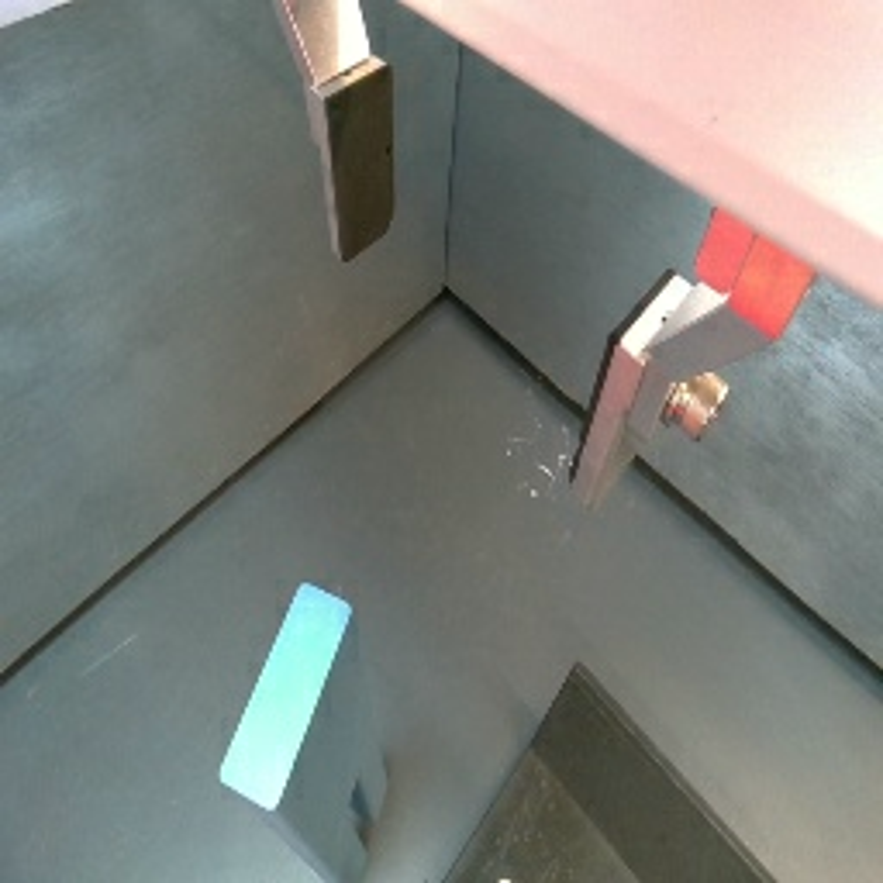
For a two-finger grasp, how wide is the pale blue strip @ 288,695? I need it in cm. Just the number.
1.5
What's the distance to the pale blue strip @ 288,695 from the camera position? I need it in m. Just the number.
0.130
